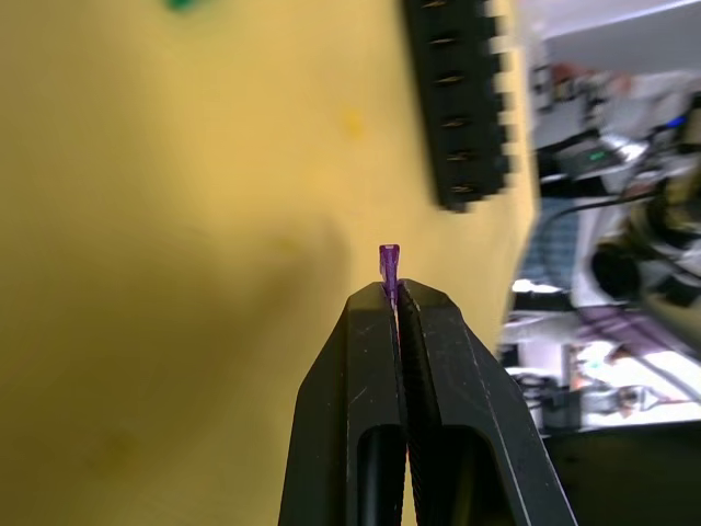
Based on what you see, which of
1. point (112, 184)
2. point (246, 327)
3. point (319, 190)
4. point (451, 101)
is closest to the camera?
point (112, 184)

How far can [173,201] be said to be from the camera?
0.232 feet

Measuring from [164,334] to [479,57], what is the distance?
0.16m

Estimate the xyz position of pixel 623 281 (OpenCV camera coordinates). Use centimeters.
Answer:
(28.4, 2.2, 43.5)

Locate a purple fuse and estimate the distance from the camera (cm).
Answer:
[390,260], 9.5 cm

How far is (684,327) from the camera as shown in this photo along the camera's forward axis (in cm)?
40.0

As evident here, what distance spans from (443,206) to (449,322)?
0.13 meters

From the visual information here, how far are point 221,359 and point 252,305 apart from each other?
1.2cm

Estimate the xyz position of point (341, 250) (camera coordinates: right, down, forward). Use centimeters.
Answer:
(-0.2, -0.3, 11.6)

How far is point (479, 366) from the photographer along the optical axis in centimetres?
6.7

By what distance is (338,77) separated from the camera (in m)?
0.12

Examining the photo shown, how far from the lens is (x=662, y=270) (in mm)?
404

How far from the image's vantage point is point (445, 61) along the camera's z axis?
17.1 cm

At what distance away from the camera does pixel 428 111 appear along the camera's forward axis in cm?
17.9

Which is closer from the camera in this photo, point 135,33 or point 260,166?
point 135,33

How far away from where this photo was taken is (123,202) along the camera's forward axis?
64mm

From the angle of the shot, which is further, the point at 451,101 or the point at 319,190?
the point at 451,101

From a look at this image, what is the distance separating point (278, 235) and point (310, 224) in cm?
1.3
